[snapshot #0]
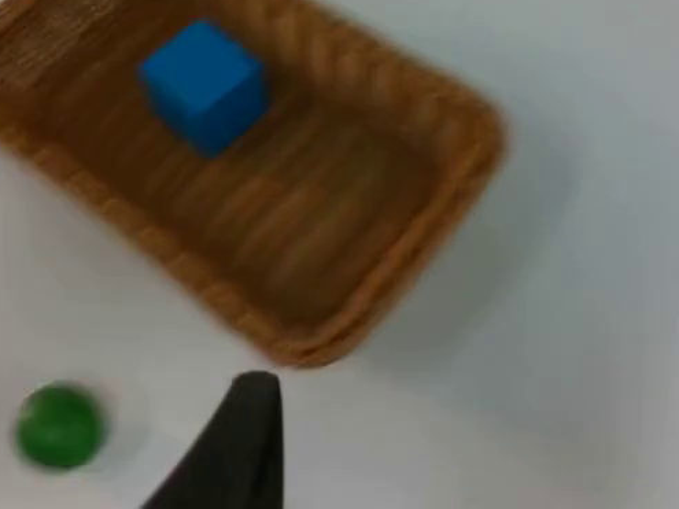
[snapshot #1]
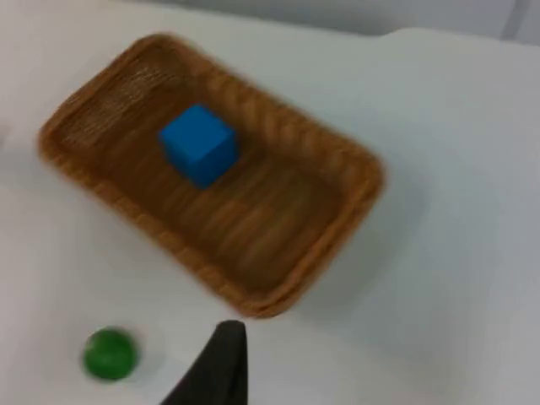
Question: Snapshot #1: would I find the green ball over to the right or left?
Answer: Left.

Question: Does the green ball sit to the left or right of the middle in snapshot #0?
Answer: Left.

